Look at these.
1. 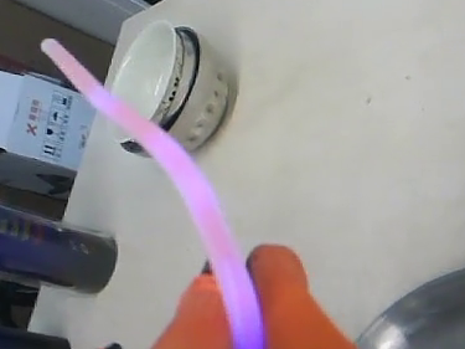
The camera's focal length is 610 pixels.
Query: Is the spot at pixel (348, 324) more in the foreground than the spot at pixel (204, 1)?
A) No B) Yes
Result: B
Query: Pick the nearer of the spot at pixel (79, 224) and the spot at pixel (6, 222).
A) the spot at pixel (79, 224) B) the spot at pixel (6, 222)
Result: B
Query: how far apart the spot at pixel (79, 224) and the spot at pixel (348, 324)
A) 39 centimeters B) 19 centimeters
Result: A
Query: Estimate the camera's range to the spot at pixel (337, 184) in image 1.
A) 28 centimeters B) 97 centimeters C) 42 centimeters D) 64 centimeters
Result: C
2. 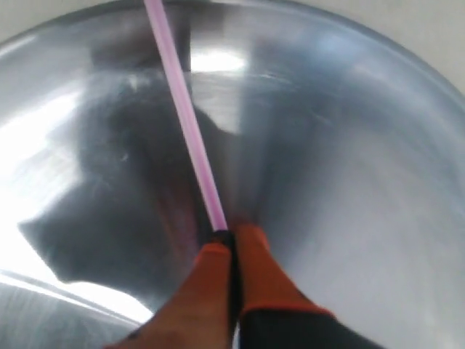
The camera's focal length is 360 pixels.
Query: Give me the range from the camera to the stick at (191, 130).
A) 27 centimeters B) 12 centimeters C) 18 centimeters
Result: B
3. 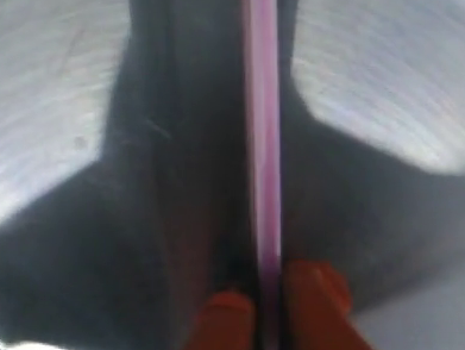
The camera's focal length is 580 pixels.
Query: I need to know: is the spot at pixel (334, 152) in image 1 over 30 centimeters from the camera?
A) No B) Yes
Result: B
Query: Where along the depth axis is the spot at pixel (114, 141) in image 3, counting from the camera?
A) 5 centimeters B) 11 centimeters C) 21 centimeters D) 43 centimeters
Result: B
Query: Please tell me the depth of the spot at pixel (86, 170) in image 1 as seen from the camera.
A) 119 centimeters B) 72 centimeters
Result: B
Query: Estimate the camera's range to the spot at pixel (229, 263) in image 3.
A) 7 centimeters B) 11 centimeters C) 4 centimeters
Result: B
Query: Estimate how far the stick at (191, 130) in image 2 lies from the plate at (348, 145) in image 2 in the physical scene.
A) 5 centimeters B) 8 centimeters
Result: A
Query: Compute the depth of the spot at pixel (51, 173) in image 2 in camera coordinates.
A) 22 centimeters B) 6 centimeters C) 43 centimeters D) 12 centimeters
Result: D
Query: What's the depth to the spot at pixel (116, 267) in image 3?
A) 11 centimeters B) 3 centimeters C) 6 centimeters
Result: A
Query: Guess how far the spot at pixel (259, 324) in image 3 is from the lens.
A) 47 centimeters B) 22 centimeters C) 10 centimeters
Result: C
